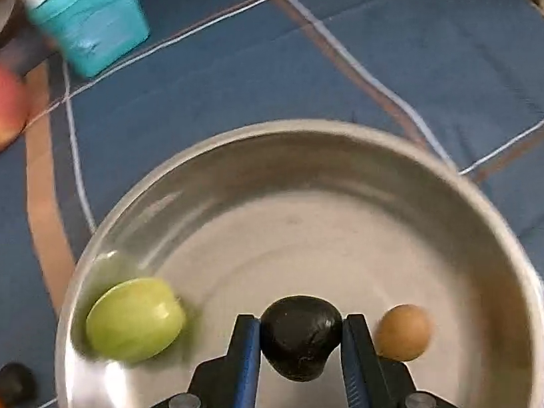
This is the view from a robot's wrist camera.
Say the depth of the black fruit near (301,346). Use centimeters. It's 11.5 cm away.
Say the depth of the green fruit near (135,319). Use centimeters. It's 17.6 cm away.
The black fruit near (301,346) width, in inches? That'd be about 0.9 in.
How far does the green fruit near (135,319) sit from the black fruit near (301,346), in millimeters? About 98 mm, straight-line.
